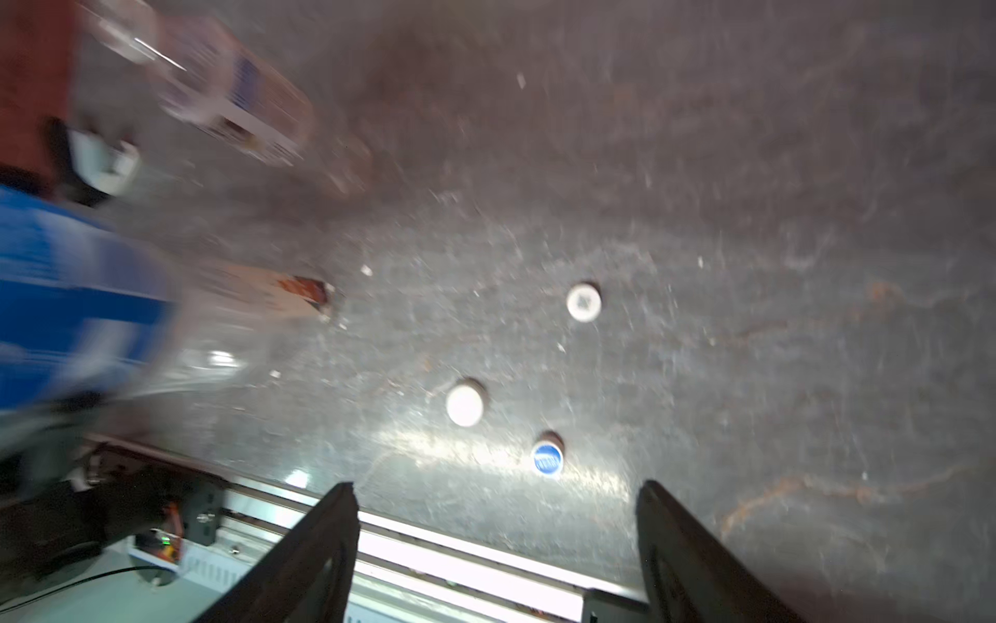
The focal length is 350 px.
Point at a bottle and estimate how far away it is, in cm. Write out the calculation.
Position in the image: (216, 87)
Edges: (164, 109), (230, 33)
Span in the image = √((230 − 164)² + (109 − 33)²) = 101 px
Physical span ≈ 6.1 cm
Distance from the camera = focal length × physical span ÷ span in the image = 350 × 6.1 ÷ 101 = 21.1 cm
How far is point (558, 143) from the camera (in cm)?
33.7
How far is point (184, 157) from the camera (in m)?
0.446
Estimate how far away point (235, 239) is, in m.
0.422
